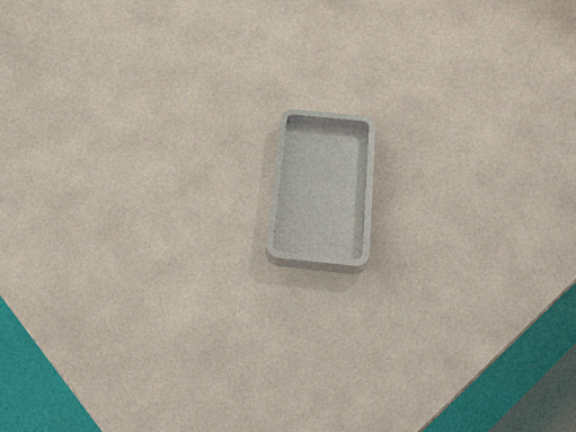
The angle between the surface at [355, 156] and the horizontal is 0 degrees.
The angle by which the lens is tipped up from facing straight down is 25 degrees.
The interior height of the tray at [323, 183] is 1.4 centimeters.
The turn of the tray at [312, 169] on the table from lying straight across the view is 85 degrees.
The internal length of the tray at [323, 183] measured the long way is 14.0 centimeters.
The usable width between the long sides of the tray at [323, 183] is 7.7 centimeters.
